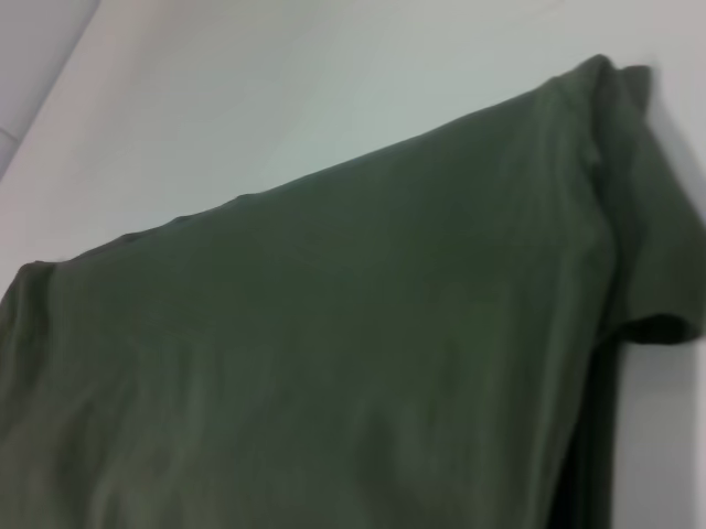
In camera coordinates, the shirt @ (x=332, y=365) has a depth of 30.8 cm.
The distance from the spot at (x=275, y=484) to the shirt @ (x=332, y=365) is 5.7 cm.
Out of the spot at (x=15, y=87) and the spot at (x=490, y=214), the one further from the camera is the spot at (x=15, y=87).
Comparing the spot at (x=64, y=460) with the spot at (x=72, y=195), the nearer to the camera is the spot at (x=64, y=460).
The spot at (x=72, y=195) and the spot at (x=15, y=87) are 39.9 cm apart.
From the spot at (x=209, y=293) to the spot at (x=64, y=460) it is 13.6 cm.
